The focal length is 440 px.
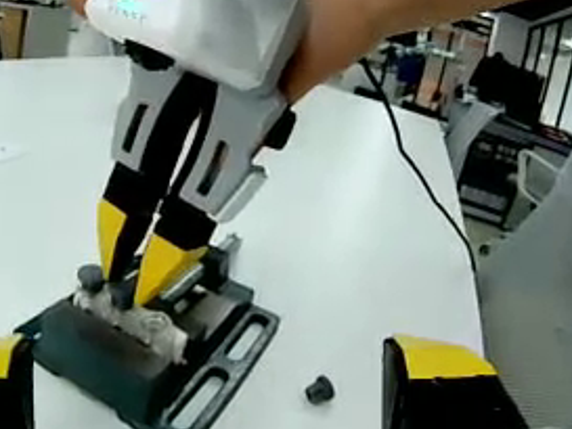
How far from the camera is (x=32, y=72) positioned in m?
0.958

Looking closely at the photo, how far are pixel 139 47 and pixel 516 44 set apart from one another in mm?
7183

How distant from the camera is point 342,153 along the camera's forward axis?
3.048 ft

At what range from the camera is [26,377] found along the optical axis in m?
0.089

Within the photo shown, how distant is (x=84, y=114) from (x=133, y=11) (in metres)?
0.684

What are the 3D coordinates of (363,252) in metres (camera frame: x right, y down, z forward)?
(0.092, 0.045, 0.517)

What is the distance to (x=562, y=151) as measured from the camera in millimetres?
2611

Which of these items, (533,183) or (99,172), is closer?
(99,172)

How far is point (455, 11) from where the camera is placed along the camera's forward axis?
214 mm

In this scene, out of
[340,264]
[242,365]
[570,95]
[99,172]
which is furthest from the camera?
[570,95]

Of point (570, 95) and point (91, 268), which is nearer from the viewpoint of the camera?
point (91, 268)

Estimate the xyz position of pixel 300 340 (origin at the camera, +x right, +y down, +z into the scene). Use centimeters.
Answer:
(1.4, 9.9, 34.1)

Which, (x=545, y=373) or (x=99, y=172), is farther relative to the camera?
(x=99, y=172)

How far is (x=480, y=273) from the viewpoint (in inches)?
20.63

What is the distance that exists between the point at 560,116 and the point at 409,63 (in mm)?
2109

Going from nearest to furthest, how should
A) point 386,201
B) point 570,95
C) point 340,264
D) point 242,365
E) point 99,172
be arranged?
point 242,365 → point 340,264 → point 99,172 → point 386,201 → point 570,95

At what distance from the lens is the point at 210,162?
0.201 metres

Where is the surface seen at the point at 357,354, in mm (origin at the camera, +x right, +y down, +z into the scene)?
(60, 112, 340)

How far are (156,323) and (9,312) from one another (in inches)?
4.69

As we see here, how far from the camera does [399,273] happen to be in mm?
487

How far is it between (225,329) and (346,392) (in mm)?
99

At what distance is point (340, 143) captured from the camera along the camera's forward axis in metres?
1.001

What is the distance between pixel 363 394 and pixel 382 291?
0.515 ft
